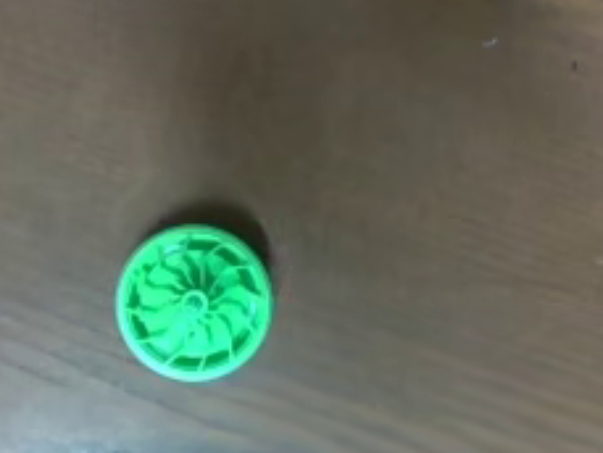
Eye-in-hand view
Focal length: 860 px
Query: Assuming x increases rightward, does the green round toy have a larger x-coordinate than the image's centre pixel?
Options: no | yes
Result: no
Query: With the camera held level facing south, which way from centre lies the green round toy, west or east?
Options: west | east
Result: east
